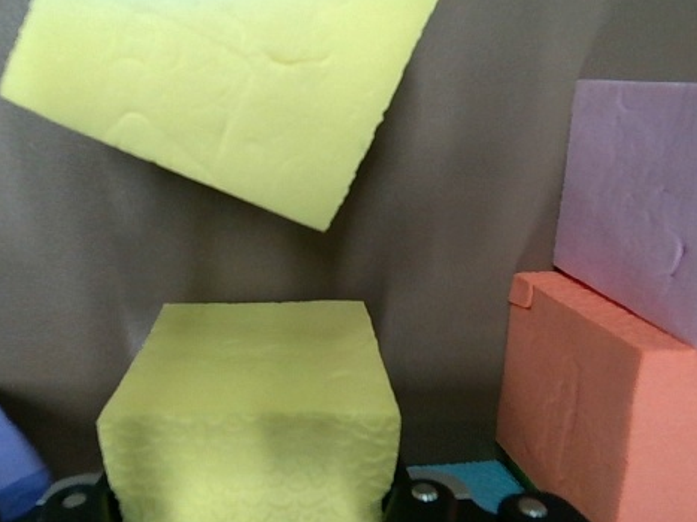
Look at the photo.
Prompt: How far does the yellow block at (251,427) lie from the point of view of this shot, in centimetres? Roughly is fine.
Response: about 11 cm

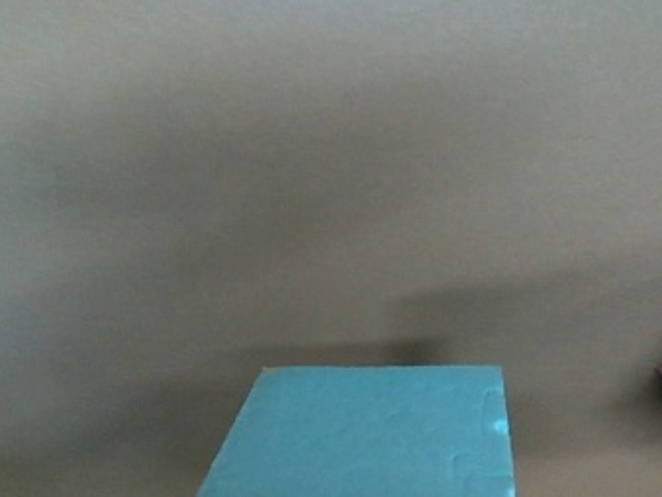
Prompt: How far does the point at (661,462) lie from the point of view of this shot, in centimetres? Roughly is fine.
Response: about 23 cm

